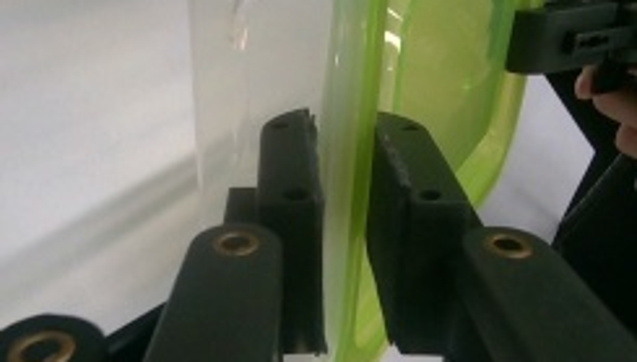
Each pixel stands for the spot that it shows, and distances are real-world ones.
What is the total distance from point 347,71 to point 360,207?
2.6cm

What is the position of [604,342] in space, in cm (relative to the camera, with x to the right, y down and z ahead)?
(3.0, 1.7, 5.9)

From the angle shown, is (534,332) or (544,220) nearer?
(534,332)

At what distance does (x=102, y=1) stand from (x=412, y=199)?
0.190 m

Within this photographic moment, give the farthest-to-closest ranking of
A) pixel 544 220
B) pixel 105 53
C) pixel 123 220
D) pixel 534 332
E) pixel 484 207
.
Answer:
pixel 544 220
pixel 484 207
pixel 105 53
pixel 123 220
pixel 534 332

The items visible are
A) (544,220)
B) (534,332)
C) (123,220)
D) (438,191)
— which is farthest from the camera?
(544,220)

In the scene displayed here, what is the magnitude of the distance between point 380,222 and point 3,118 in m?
0.141

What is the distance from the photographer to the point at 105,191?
193 millimetres

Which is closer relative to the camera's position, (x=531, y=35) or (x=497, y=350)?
(x=497, y=350)

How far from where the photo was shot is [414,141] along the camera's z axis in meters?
0.103

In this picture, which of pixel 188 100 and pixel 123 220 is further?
pixel 188 100

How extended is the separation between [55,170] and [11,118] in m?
0.022

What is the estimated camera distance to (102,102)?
0.207 metres

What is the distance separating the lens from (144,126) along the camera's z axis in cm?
21.6

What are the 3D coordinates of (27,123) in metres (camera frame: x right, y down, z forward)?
(-0.097, -0.019, 0.184)

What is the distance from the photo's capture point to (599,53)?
0.219m

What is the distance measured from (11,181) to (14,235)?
18 mm

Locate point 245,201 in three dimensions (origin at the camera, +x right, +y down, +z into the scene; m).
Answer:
(-0.012, 0.003, 0.092)

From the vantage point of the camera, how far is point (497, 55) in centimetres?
21.1

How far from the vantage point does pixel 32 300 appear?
0.164 m

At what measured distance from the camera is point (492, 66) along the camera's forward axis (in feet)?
0.693

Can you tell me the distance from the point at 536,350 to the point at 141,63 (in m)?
0.204

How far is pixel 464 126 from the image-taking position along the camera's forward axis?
21.3 cm
